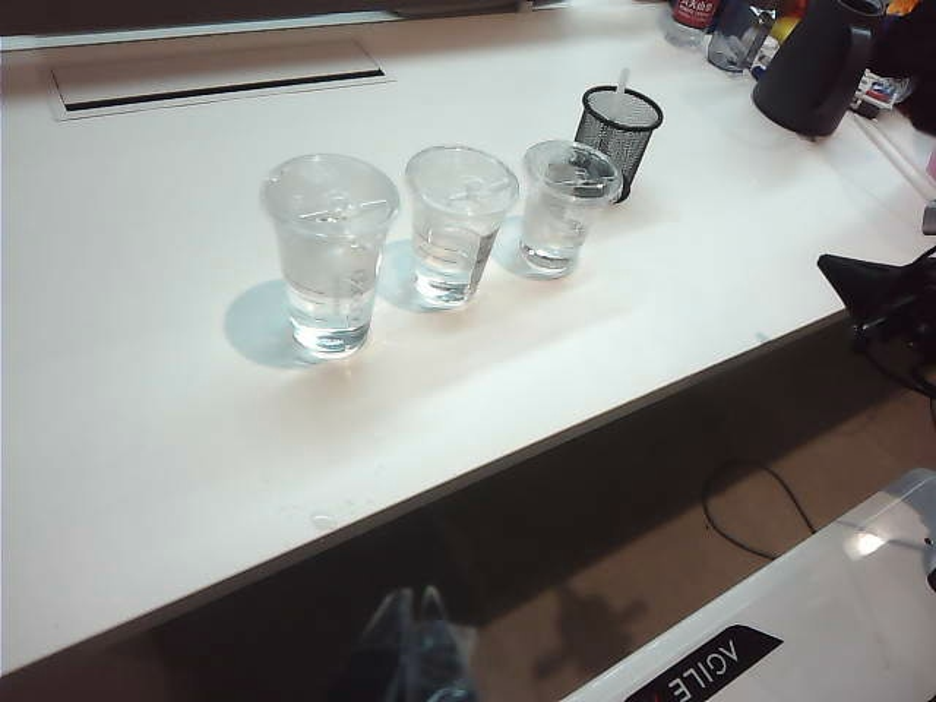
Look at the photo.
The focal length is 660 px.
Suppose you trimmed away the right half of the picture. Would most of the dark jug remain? no
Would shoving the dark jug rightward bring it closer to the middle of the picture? no
